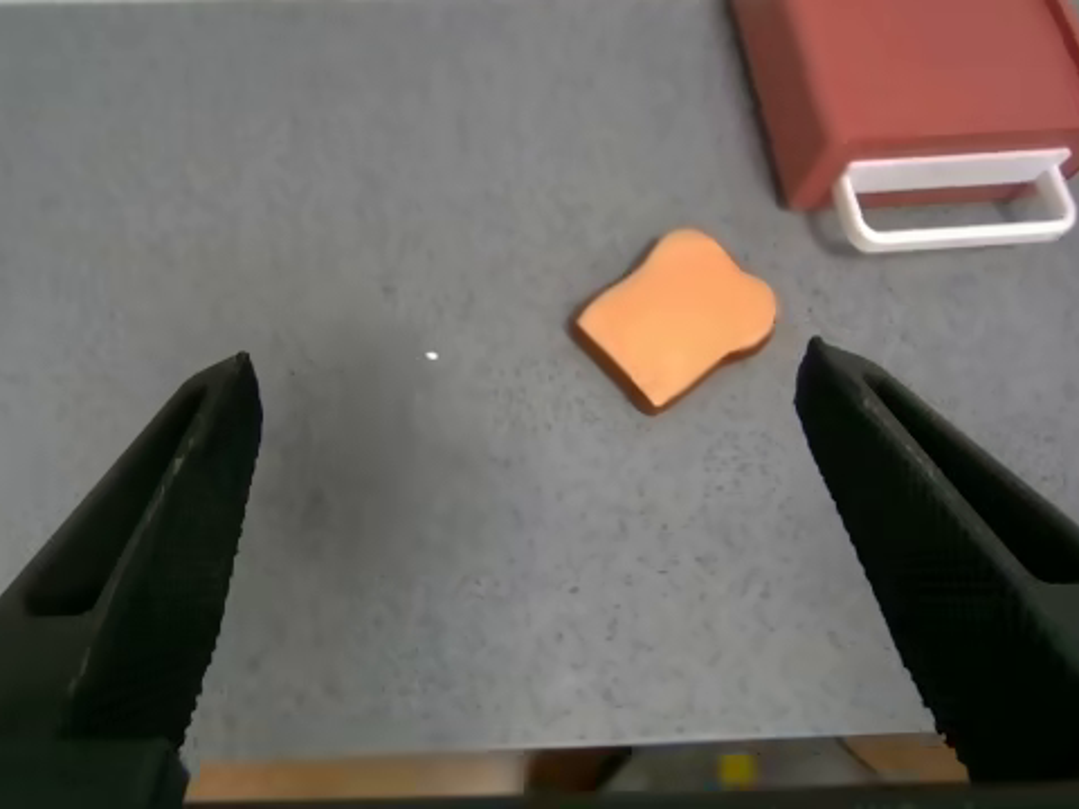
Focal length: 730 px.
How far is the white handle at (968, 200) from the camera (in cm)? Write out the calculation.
True size ~ 15.5 cm
Endpoints: (837, 208), (1068, 194)
Size in pixels = sqrt((1068 - 837)**2 + (208 - 194)**2) = 231 px
Depth = focal length * true size / size in pixels = 730 * 15.5 / 231 = 49.0 cm
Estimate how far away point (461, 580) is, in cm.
42.7
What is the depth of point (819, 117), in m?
0.460
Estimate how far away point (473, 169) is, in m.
0.527
